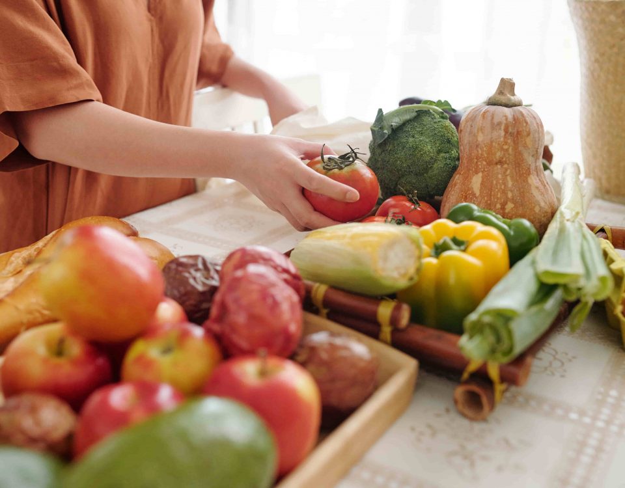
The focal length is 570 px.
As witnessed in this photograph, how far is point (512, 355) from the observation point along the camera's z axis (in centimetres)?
54

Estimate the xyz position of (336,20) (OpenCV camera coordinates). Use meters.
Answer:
(0.10, -0.94, 2.40)

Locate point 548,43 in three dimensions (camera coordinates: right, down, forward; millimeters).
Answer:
(808, -685, 1959)

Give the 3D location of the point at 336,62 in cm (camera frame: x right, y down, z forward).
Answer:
(11, -79, 249)

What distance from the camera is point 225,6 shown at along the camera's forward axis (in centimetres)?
275

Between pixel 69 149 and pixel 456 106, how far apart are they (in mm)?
1607

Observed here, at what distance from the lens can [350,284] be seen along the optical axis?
2.11ft

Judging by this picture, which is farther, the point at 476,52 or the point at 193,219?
the point at 476,52

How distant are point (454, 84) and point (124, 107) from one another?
136 centimetres

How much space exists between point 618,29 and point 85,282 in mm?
1146

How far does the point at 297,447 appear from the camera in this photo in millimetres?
435

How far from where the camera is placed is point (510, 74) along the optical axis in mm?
2066

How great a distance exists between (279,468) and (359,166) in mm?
605

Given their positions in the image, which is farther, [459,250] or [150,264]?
[459,250]

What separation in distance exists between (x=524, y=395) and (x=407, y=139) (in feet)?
1.84

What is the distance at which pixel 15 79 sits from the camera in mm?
917

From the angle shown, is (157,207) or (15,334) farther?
(157,207)

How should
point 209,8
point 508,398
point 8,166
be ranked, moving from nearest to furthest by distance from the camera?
point 508,398 → point 8,166 → point 209,8

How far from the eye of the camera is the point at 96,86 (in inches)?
42.8

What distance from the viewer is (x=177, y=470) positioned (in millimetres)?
347

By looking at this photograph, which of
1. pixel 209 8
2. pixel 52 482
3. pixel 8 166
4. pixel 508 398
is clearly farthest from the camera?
pixel 209 8

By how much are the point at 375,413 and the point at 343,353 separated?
6 centimetres

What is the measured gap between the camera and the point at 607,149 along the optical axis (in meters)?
1.29
